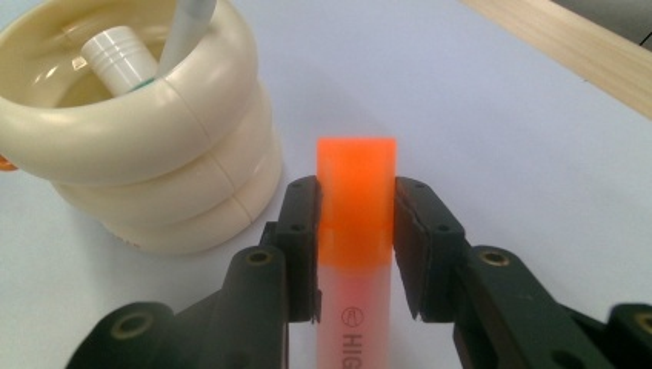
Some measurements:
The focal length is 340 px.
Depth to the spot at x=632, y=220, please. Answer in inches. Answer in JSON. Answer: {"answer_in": 6.9}
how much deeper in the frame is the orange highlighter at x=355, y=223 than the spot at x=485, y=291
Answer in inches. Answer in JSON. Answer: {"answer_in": 1.4}
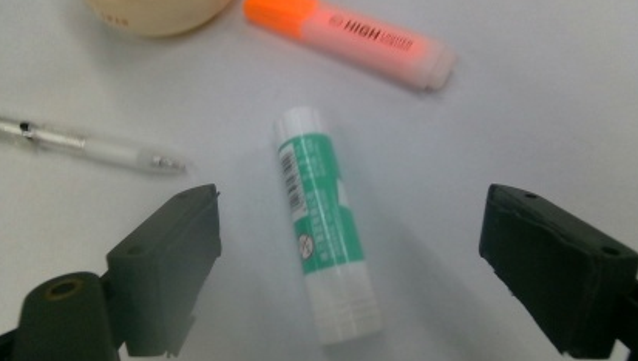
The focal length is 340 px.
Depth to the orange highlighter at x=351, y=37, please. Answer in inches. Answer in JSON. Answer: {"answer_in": 6.8}
